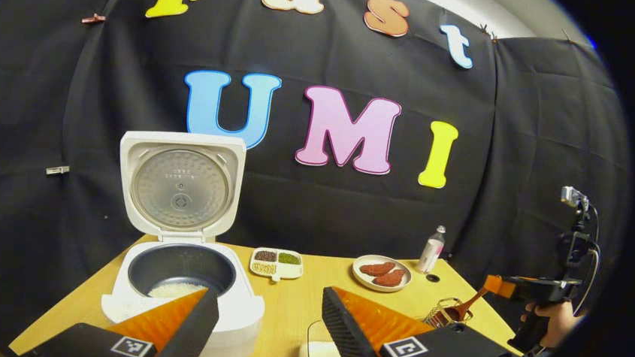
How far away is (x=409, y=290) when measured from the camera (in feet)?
2.15

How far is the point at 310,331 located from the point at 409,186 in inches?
27.53

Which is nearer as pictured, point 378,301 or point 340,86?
point 378,301

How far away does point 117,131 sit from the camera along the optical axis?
641 millimetres

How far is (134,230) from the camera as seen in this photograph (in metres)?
0.72

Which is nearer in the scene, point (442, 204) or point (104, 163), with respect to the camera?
point (104, 163)

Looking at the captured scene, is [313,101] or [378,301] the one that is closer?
[378,301]

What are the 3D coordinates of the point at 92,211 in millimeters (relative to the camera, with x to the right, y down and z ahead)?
(-882, 149, 633)

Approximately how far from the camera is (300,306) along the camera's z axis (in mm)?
522

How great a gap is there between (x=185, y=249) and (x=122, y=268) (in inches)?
6.26

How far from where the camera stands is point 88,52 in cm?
47.7

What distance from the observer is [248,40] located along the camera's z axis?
69.7cm

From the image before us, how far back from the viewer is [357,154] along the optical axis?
0.84 metres

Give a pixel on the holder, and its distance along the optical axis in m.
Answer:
(442, 318), 0.428 m

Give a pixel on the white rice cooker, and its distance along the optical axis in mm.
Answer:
[183, 268], 443 mm

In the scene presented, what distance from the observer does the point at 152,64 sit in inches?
24.88

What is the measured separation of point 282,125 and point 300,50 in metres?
0.33

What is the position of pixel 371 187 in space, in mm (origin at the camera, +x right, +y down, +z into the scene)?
(202, 36, 874)

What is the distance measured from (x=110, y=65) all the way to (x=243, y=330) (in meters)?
1.04
